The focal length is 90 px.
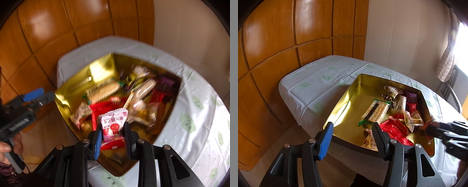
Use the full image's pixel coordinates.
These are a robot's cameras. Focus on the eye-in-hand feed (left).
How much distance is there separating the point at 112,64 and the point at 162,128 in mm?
307

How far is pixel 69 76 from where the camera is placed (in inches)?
13.50

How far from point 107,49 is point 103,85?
1.102 ft

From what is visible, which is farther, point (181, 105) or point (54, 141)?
point (54, 141)

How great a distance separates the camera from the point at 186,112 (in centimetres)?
17.7

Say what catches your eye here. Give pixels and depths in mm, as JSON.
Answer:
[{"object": "tin", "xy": [100, 66], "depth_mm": 314}, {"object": "pink-and-white snack packet", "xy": [115, 122], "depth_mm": 105}]

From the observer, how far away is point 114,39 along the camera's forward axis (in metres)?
0.570

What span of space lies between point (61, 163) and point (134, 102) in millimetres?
170

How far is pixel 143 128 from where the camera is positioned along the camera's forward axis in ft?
0.585

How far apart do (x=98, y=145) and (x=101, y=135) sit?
0.025 metres

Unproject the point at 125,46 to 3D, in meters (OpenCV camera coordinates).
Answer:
(0.074, -0.314, 0.444)

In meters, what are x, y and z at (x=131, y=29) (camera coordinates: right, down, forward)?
(0.221, -0.830, 0.768)

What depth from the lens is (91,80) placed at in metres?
0.304

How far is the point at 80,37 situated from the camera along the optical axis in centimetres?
57.8

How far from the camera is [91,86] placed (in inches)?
11.18

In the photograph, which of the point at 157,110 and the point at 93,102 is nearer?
the point at 157,110

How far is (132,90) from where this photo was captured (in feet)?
0.731

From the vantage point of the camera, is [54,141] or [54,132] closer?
[54,141]
